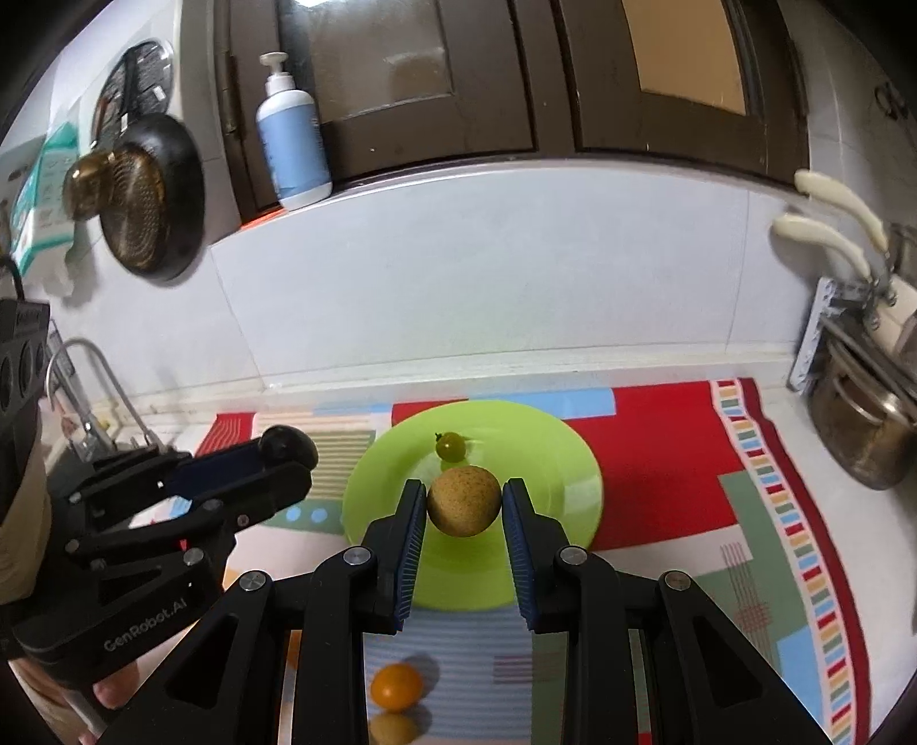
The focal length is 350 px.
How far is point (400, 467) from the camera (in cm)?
31.9
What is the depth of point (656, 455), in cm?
29.3
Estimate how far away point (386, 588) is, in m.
0.07
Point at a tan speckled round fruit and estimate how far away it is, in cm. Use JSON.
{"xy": [465, 500], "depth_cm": 10.9}
